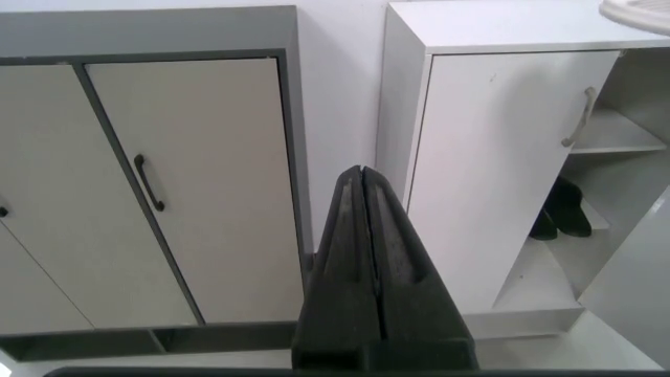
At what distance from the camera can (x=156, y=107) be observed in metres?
0.44

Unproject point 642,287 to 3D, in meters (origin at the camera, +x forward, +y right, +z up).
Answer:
(0.679, 0.614, -0.188)

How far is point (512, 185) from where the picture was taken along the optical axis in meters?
0.55

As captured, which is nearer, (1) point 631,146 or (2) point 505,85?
(2) point 505,85

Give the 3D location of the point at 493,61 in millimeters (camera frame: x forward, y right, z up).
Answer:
(416, 195, 158)

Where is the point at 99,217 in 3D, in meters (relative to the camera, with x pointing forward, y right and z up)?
(0.569, -0.383, -0.041)

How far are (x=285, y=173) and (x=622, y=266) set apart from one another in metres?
0.71

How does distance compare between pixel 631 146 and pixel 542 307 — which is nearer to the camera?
pixel 631 146

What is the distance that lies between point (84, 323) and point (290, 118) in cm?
72.8

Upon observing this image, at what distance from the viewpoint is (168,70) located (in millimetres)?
414

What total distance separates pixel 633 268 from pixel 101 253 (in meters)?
1.02

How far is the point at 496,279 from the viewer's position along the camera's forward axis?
28.44 inches

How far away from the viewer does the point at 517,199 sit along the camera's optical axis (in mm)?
572

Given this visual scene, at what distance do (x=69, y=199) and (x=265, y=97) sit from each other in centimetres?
37.1

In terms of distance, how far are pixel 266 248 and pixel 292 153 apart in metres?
0.21

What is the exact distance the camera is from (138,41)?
1.442ft

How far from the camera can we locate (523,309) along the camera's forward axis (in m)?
0.82

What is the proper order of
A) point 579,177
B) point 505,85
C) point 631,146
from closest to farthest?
1. point 505,85
2. point 631,146
3. point 579,177

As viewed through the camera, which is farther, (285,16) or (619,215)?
(619,215)

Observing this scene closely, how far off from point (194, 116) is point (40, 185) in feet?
0.95

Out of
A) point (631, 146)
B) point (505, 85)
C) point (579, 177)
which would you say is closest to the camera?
point (505, 85)

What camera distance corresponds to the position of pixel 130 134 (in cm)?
46.8

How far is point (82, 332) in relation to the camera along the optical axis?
81.8 centimetres
